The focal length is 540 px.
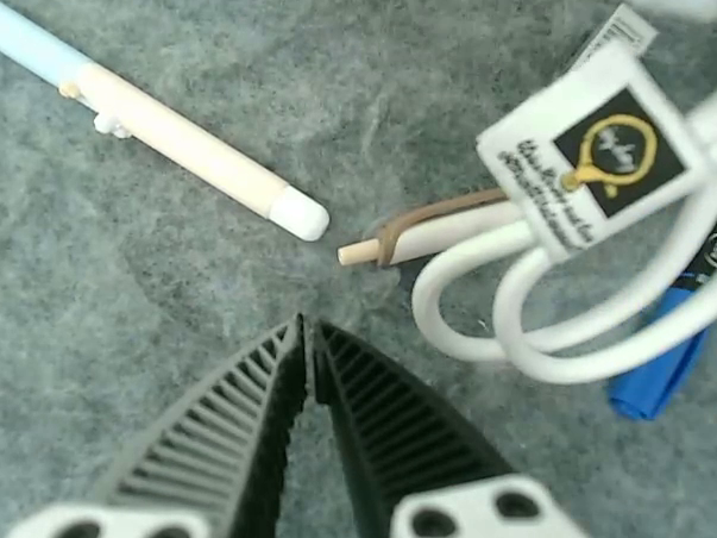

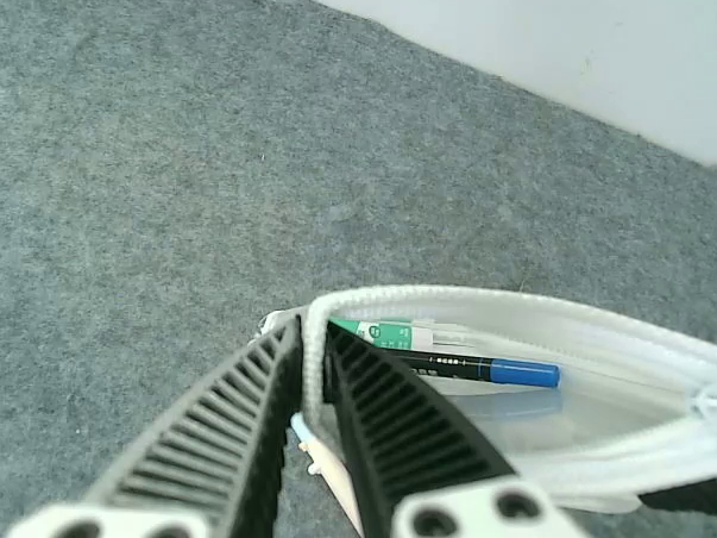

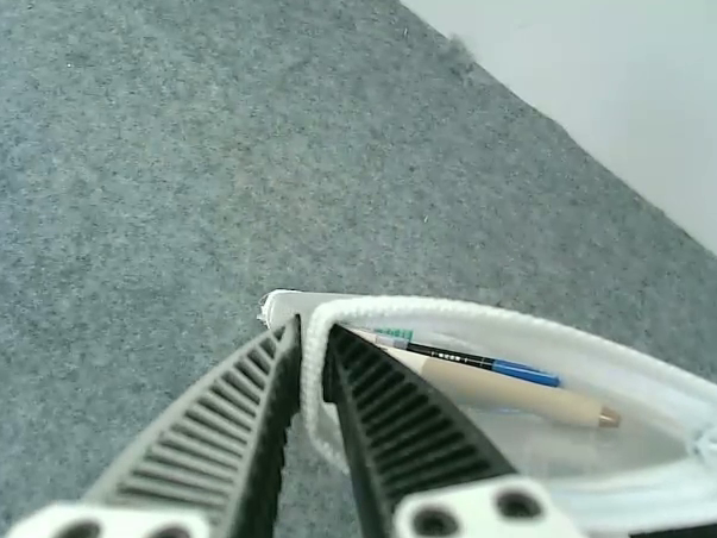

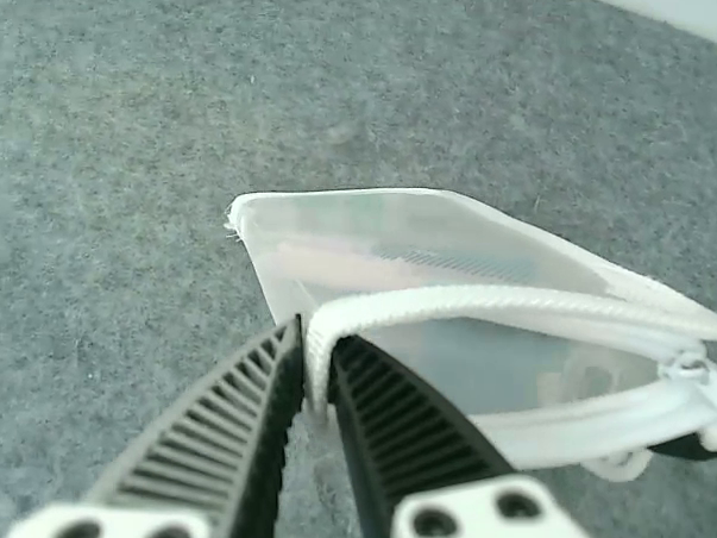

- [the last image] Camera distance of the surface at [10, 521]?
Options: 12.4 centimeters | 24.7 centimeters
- 24.7 centimeters
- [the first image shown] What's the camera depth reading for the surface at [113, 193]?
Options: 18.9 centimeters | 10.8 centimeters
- 18.9 centimeters
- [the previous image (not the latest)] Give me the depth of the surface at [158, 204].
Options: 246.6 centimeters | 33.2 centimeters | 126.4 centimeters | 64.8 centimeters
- 33.2 centimeters
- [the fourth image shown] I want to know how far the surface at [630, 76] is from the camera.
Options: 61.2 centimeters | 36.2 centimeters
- 36.2 centimeters
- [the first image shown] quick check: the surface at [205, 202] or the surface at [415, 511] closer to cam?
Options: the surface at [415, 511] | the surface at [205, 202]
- the surface at [415, 511]
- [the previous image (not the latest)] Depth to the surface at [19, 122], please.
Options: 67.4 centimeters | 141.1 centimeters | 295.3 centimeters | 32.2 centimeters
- 32.2 centimeters
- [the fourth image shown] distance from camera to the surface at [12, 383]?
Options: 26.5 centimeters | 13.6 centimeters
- 26.5 centimeters
